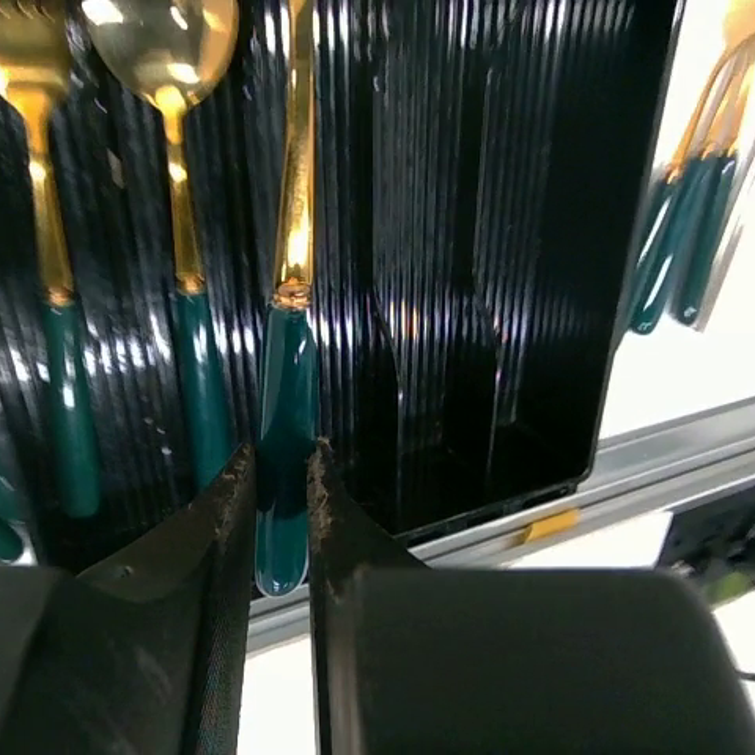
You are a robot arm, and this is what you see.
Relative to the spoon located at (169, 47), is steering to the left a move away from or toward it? Toward
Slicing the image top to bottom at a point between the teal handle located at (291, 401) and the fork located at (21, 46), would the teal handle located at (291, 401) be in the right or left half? Right
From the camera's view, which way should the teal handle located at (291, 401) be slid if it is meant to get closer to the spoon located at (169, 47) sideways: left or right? Left
